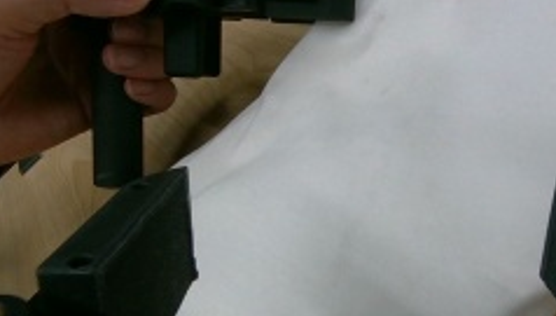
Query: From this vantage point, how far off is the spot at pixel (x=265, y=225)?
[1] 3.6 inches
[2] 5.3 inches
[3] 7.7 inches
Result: [3] 7.7 inches
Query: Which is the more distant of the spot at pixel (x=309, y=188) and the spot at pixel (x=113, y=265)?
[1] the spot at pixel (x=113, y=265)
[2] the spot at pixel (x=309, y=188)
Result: [2] the spot at pixel (x=309, y=188)
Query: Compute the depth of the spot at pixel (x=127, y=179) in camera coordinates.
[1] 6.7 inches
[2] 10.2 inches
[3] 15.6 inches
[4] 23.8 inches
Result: [2] 10.2 inches
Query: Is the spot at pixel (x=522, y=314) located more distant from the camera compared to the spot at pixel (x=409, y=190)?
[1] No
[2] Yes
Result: [1] No
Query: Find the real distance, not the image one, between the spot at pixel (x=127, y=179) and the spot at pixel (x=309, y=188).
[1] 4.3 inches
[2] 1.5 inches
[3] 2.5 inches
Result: [1] 4.3 inches
